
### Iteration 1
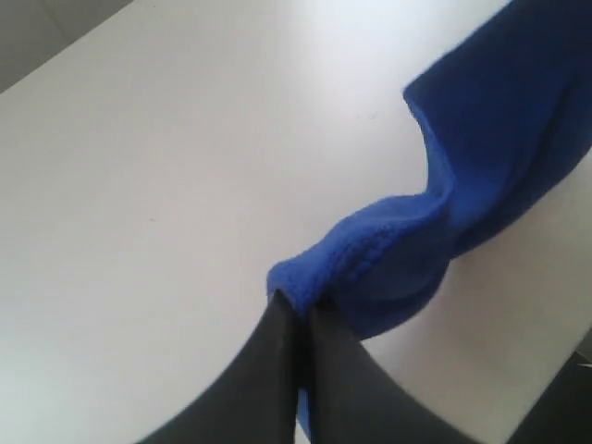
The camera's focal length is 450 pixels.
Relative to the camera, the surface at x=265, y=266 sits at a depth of 491 mm.
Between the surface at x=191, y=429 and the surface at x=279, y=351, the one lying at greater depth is the surface at x=279, y=351.
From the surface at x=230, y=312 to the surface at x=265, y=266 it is 59 mm.
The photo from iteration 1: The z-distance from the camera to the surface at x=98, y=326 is 483 mm.

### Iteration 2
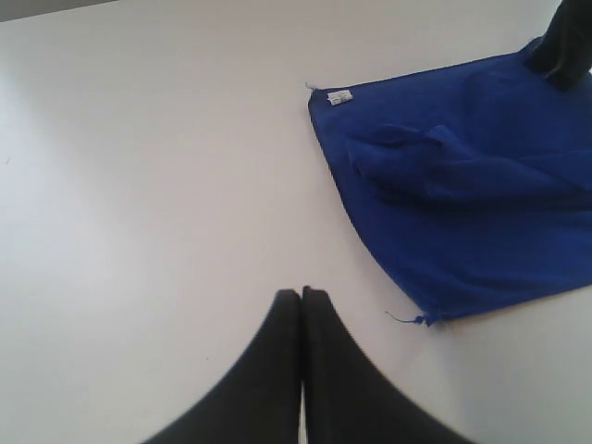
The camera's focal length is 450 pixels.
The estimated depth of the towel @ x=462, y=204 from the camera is 423 mm.
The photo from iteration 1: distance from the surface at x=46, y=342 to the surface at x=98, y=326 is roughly 56 mm
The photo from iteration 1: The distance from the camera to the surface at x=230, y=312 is 472 mm.
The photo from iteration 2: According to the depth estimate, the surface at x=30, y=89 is 591 mm from the camera.
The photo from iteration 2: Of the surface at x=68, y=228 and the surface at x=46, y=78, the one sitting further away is the surface at x=46, y=78.
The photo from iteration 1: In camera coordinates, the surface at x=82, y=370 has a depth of 462 mm.
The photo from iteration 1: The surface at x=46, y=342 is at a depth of 482 mm.
